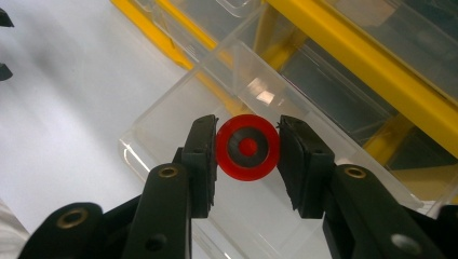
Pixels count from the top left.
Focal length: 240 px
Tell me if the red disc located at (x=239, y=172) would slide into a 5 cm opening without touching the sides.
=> yes
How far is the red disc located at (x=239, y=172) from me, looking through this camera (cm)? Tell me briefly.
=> Roughly 8.7 cm.
